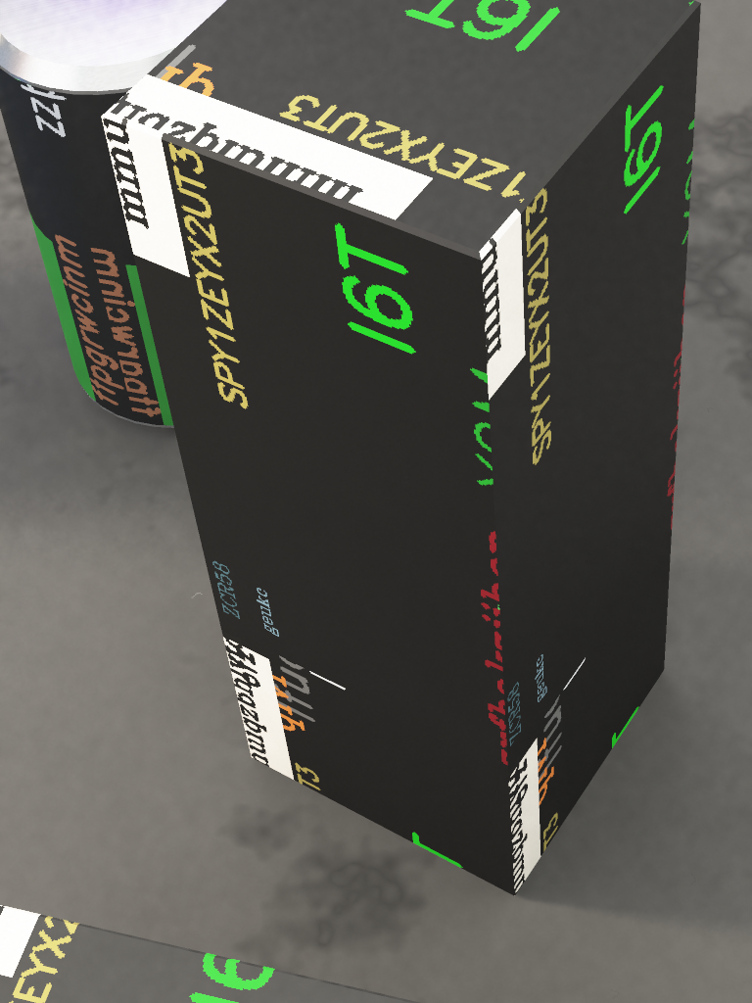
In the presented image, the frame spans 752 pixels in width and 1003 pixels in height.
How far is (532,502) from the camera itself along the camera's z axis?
35.1 centimetres

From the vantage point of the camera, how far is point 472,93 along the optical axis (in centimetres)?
31.6

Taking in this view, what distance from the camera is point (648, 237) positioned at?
35.0 centimetres

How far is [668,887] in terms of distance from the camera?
17.24 inches

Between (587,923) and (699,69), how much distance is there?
11.90 inches

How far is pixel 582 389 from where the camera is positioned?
0.351 meters

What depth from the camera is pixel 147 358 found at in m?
0.515

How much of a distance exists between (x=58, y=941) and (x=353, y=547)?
0.305 ft

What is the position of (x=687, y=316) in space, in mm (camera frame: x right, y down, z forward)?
(88, -52, 552)

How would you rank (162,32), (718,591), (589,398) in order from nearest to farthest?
1. (589,398)
2. (162,32)
3. (718,591)

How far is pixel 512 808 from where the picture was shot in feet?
1.351

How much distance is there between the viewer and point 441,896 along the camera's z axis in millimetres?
441

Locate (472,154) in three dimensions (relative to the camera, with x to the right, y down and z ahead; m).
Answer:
(0.015, -0.054, 0.307)

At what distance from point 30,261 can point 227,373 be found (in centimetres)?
25.2

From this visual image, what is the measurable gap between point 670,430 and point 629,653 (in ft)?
0.203

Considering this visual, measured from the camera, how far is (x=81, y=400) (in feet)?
1.804

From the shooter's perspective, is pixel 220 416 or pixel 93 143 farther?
pixel 93 143

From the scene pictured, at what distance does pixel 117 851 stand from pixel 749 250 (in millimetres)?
253

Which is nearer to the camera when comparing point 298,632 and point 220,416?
point 220,416

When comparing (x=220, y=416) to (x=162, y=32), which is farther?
(x=162, y=32)

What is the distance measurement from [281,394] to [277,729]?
0.122 meters

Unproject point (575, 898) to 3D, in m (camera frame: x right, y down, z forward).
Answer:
(0.044, 0.088, 0.438)

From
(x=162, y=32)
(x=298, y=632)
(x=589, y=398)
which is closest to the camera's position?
(x=589, y=398)
